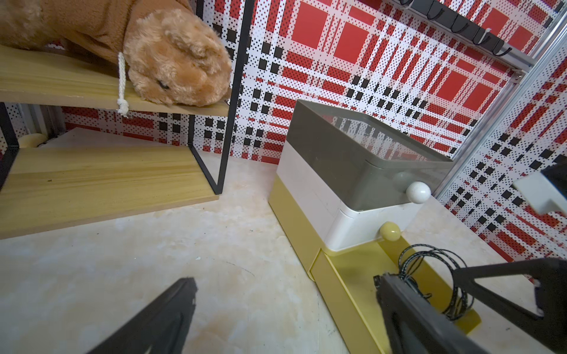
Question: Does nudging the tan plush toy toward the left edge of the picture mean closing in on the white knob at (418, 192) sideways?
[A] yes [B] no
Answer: [B]

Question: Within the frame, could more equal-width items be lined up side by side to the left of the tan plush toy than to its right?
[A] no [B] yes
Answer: [A]

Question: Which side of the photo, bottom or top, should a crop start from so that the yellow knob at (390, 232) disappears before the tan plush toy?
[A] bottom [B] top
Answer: [A]

